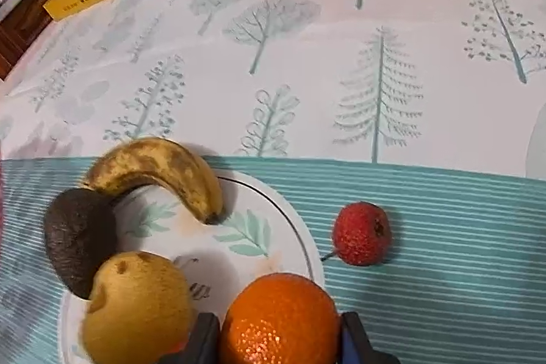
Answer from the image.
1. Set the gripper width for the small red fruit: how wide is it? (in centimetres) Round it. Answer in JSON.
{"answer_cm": 3}
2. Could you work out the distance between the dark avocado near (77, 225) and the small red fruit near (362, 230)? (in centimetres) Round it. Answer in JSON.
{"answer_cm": 18}
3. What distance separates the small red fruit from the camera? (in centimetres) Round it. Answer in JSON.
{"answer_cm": 18}
